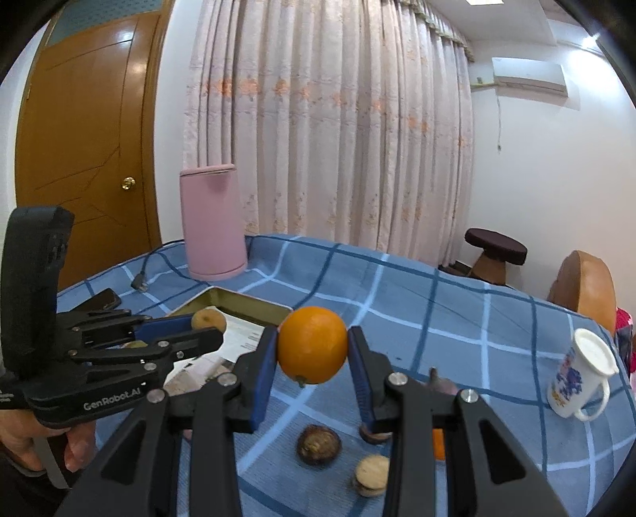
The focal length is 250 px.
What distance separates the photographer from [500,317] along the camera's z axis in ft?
1.02

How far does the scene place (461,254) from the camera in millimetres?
2275

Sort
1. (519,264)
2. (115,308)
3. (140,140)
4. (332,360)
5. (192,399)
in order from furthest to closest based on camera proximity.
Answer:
(519,264)
(140,140)
(115,308)
(332,360)
(192,399)

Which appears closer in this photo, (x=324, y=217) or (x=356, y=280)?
(x=356, y=280)

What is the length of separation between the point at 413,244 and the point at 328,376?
1982 millimetres

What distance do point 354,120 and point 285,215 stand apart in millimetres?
698

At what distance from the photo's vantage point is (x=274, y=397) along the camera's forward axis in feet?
0.78

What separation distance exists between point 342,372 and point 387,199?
4.662 ft

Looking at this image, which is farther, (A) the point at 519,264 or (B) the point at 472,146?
(B) the point at 472,146

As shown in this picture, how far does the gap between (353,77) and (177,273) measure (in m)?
1.37

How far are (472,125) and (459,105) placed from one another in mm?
273

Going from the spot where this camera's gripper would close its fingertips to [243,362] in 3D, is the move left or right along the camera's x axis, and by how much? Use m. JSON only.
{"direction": "left", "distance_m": 0.028}

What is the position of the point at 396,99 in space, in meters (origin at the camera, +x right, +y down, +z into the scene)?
(0.558, -1.117, 1.206)

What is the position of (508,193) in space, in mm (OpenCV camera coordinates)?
(1929, -770, 1696)

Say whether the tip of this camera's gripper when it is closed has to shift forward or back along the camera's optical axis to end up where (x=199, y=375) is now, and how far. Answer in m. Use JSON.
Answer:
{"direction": "forward", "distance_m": 0.122}

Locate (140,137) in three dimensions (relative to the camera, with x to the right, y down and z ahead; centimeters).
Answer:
(-77.3, -61.4, 78.3)

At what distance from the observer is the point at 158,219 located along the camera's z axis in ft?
3.25

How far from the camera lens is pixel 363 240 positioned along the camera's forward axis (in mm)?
1524

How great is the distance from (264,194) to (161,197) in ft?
1.69

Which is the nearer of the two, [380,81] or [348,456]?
[348,456]

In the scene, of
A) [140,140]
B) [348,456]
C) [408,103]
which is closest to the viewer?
[348,456]

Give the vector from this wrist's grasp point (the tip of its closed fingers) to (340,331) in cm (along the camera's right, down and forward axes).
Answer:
(1.3, -0.9, -1.8)

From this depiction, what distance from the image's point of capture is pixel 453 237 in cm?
214.3

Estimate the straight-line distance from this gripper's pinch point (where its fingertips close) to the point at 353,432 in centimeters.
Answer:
14.5

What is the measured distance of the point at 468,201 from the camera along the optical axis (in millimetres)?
2038

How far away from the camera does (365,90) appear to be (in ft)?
3.70

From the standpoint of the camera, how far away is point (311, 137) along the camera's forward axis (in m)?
1.17
